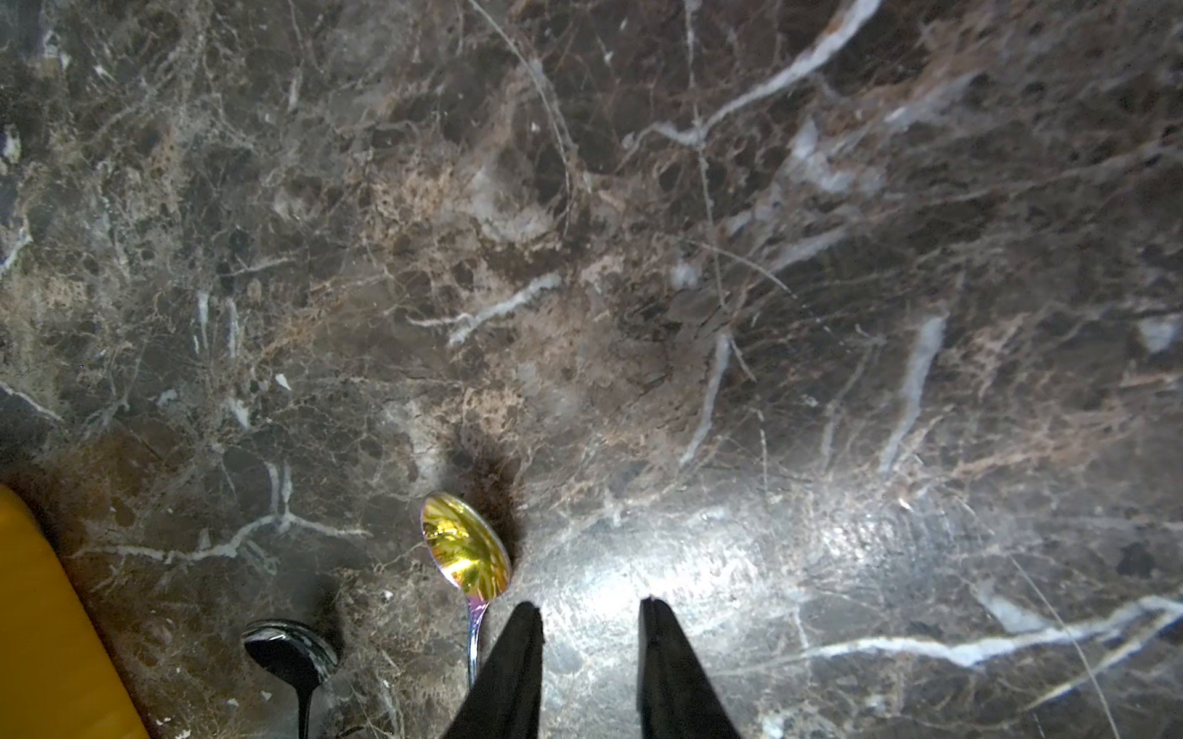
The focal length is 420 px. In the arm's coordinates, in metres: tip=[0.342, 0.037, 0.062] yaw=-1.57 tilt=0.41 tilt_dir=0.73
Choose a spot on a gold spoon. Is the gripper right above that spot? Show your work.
Gold spoon: at (466, 547)
Where the gripper would land: (630, 511)
Error right in the picture ≈ -0.056 m
Error up in the picture ≈ -0.014 m
Picture right, in the arm's axes = (cos(yaw), sin(yaw)) = (cos(-1.57), sin(-1.57)) = (0.001, -1.000)
Picture up, in the arm's axes = (-sin(yaw), cos(yaw)) = (1.000, 0.001)
Move = error right × picture right + error up × picture up = -0.056 × (0.001, -1.000) + (-0.014) × (1.000, 0.001) = (-0.014, 0.056) m
New position = tip + move = (0.342, 0.037) + (-0.014, 0.056) = (0.328, 0.093) m
Distance to move = √((-0.014)² + 0.056²) = 0.058 m
Lined up (within 0.02 m)? 0.058 ≥ 0.02, so no
